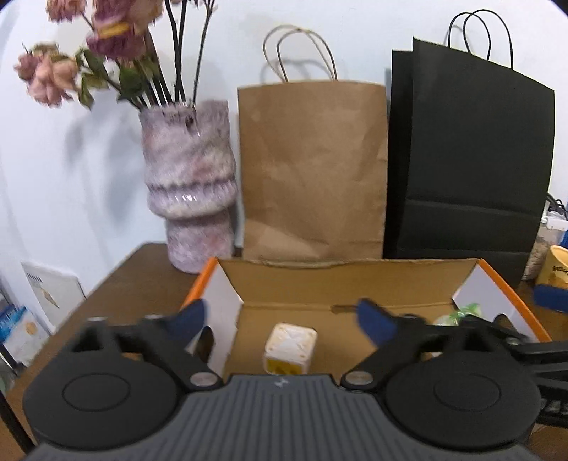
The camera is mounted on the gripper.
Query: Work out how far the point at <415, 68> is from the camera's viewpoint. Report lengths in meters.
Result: 0.233 meters
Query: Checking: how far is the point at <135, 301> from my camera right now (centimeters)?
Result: 32.4 centimeters
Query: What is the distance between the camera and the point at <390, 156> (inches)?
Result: 13.4 inches
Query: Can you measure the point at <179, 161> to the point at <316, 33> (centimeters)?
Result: 28.2 centimeters
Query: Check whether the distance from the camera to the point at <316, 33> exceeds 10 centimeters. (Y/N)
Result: Y
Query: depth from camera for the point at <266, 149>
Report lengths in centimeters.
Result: 35.9 centimeters
